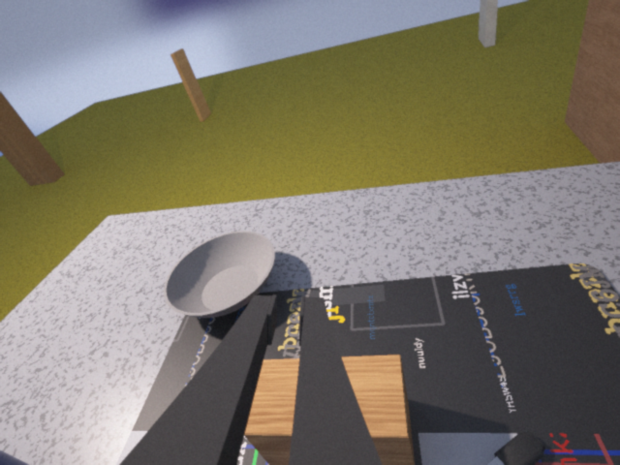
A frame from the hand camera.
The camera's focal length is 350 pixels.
<question>For this image, is the camera closer to the bowl near (220, 274) or not, when compared with the block near (370, 391)? (yes/no)</question>
<answer>No.</answer>
<question>For this image, is the camera closer to the plug near (519, 450) or not, when compared with the spot at (36, 388)? (yes/no)</question>
<answer>Yes.</answer>
<question>For this image, is the camera closer to the spot at (79, 325) or not, when compared with the spot at (423, 379)? (yes/no)</question>
<answer>No.</answer>
<question>For this image, is the camera closer to the spot at (178, 221) or not, when compared with the spot at (115, 386)? (yes/no)</question>
<answer>No.</answer>
<question>What's the z-distance of the spot at (56, 386) from the camera, in metres?</question>
<answer>Maybe 0.365 m.</answer>
